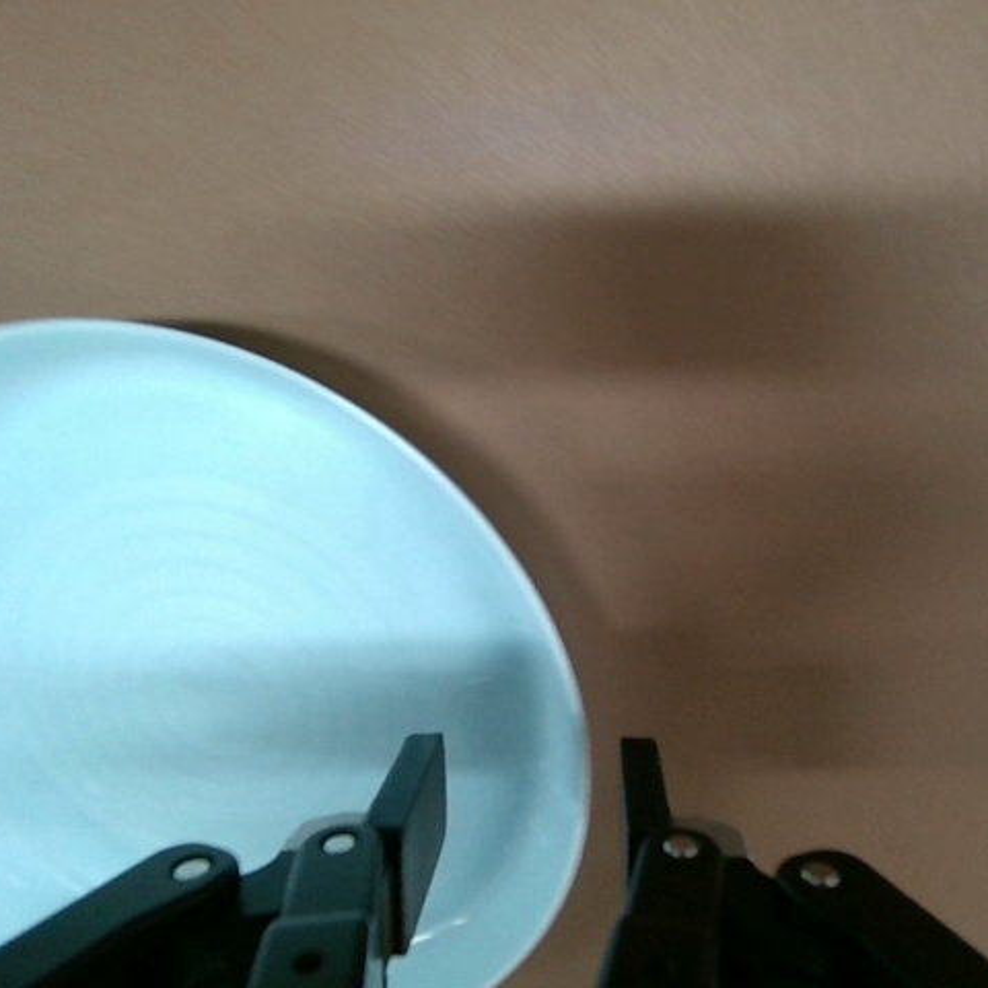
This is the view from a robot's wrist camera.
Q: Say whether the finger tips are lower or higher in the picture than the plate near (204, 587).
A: In the picture, the finger tips appear lower than the plate near (204, 587).
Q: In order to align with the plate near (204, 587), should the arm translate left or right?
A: Hmm, left.
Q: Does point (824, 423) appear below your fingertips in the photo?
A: No.
